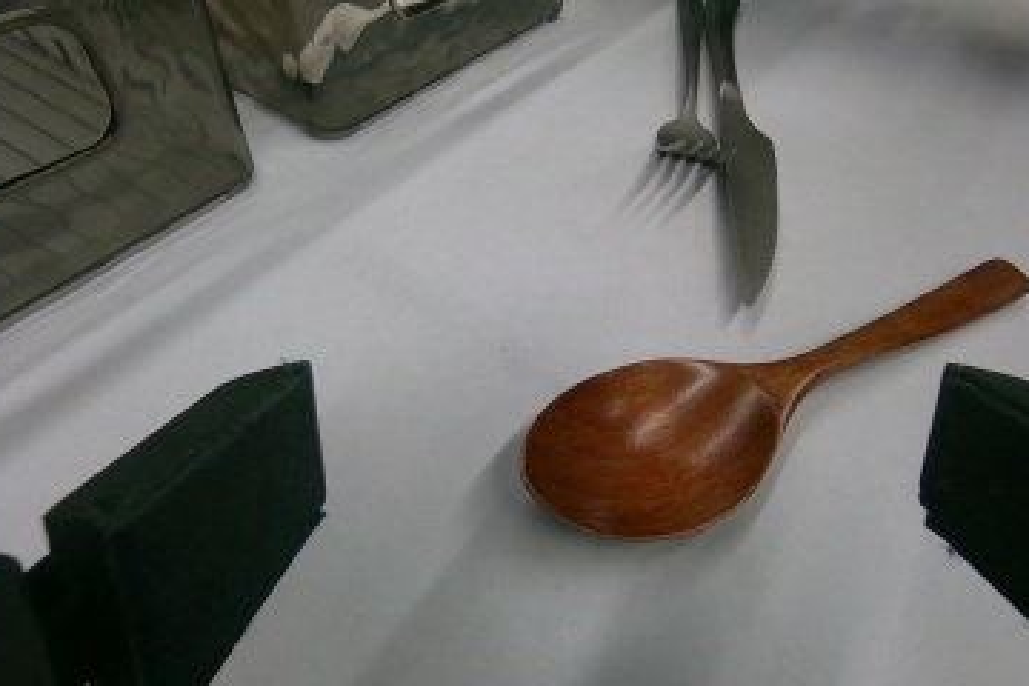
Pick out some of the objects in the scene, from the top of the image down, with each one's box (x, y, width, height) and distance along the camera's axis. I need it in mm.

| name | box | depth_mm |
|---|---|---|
| silver metal knife | [706, 0, 74, 306] | 231 |
| silver metal fork | [657, 0, 63, 163] | 241 |
| gray translucent plastic container | [209, 0, 354, 137] | 196 |
| brown wooden spoon | [520, 260, 509, 280] | 136 |

